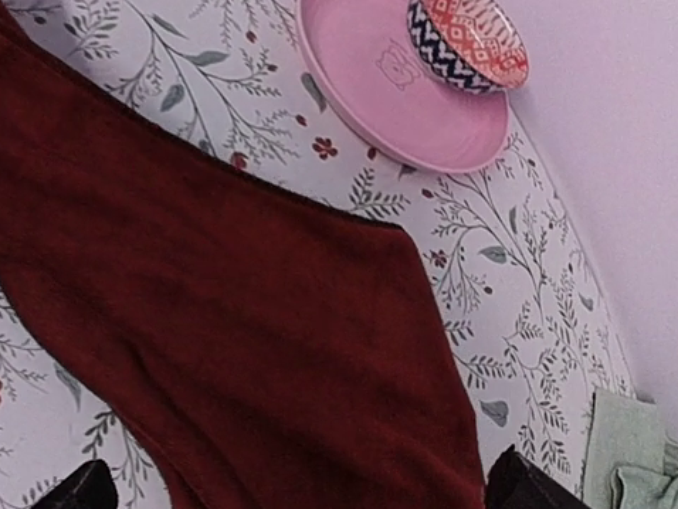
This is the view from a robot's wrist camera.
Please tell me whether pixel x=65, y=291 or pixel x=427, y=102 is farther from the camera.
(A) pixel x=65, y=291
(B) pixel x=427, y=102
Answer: B
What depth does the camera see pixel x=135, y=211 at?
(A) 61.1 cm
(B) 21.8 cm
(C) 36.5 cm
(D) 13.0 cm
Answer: B
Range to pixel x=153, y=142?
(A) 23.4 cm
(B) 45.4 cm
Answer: A
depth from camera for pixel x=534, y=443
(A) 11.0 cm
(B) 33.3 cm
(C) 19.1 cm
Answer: B
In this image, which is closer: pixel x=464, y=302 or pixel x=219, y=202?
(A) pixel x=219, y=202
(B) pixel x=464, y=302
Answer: A
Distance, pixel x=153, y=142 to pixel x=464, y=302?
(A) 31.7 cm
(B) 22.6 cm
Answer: B
